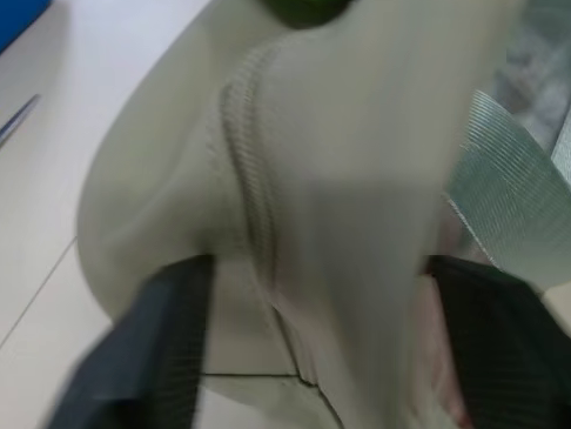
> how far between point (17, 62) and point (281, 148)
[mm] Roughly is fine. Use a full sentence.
Point (17, 62) and point (281, 148) are 463 millimetres apart.
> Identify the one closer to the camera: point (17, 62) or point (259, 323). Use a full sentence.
Checking point (17, 62) against point (259, 323), the one with less depth is point (259, 323).
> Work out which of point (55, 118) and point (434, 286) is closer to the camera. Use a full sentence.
In the depth comparison of point (55, 118) and point (434, 286), the closer one is point (434, 286).
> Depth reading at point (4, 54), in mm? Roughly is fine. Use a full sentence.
Point (4, 54) is at a depth of 465 millimetres.
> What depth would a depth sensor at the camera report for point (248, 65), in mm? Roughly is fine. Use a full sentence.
The depth of point (248, 65) is 96 millimetres.
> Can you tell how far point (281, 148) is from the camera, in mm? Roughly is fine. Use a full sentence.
The distance between the lens and point (281, 148) is 88 millimetres.
